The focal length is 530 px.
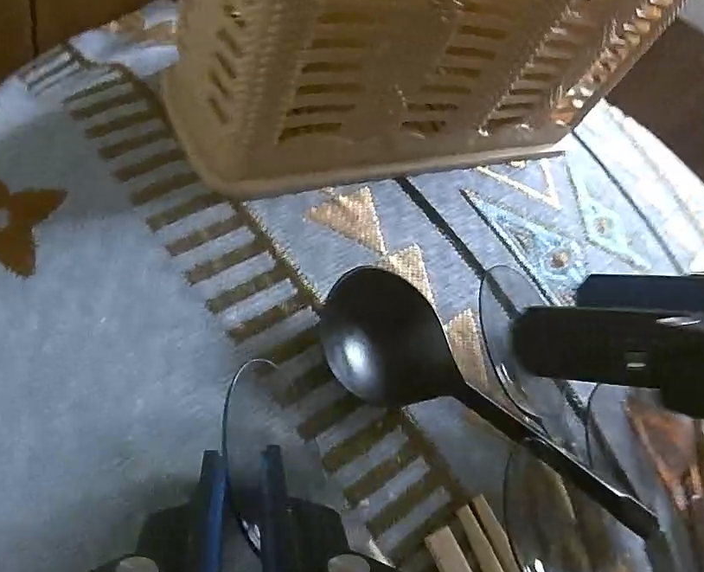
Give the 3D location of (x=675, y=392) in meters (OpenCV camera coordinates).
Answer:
(0.076, 0.021, 0.104)

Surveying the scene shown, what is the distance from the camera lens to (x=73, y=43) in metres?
0.208

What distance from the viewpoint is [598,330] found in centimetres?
12.3

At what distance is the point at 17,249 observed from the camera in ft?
0.424

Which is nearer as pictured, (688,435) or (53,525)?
(53,525)

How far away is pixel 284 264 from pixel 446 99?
7.6 centimetres

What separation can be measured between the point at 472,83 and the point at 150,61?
0.118m

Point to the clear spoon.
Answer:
(245, 408)

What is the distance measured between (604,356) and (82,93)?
0.184 meters

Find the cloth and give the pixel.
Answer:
(3,387)

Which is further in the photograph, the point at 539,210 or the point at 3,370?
the point at 539,210

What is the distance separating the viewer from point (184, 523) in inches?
3.44

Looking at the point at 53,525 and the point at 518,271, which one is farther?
the point at 518,271

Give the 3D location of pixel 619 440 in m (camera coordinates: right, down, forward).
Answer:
(0.103, 0.054, 0.176)

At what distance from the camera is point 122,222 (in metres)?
0.145

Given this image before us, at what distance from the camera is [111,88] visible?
0.554 ft

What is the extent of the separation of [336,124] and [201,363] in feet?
0.268

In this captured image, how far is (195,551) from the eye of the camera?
7.9 cm

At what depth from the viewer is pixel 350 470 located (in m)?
0.135
